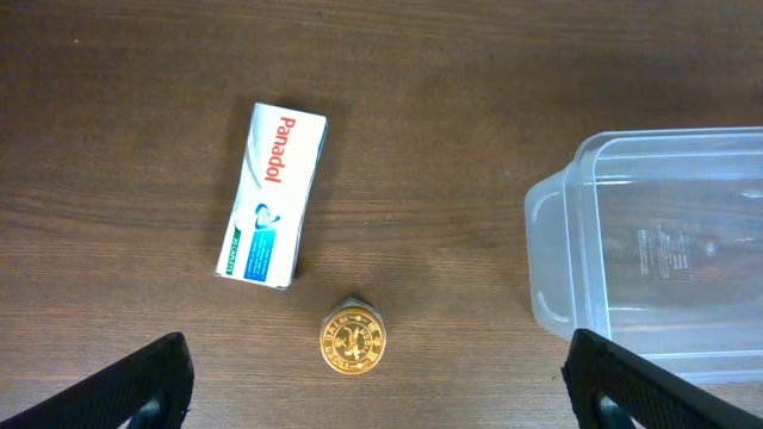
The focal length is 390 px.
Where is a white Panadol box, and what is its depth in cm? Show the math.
Location: (287, 131)
Edge pixels: (252, 282), (292, 110)
Span in pixels = √((292 − 252)² + (282 − 110)²) = 177 px
Real span ≈ 12.0 cm
Depth = focal length × real span / span in pixels = 390 × 12.0 / 177 = 26.4 cm
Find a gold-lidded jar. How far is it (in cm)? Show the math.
Location: (353, 334)
Edge pixels: (328, 363), (377, 314)
Span in pixels = √((377 − 328)² + (363 − 314)²) = 69 px
Real span ≈ 4.1 cm
Depth = focal length × real span / span in pixels = 390 × 4.1 / 69 = 23.2 cm
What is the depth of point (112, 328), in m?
0.27
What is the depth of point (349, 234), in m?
0.29
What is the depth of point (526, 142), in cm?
30.9
